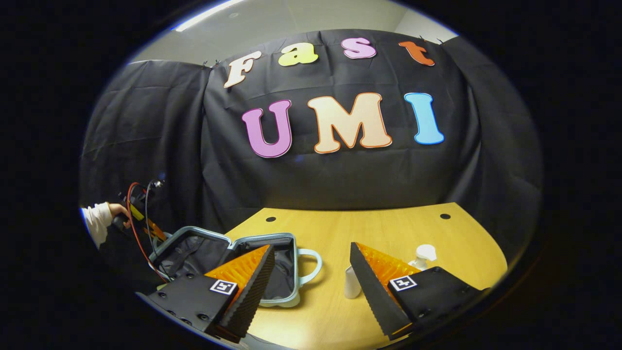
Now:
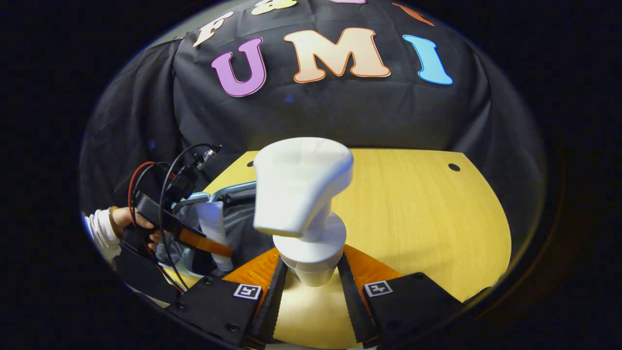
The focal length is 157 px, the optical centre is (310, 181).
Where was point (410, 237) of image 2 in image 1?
hidden
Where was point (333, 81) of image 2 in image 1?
[345, 152]
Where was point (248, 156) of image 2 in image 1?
[266, 212]
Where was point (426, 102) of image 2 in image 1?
[421, 164]
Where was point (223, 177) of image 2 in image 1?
[242, 228]
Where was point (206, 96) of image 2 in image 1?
[233, 149]
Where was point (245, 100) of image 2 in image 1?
[270, 161]
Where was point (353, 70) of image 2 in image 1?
[362, 141]
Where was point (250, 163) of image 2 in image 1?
[269, 219]
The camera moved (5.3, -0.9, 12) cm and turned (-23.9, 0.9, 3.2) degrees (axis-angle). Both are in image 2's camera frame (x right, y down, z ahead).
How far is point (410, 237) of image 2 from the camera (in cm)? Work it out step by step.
Match in image 1: hidden, so can't triangulate
Depth by eye ≈ 28.0 cm
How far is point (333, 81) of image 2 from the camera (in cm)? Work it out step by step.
Match in image 1: (345, 152)
Lens distortion: too large to triangulate
Depth by eye ≈ 47.9 cm
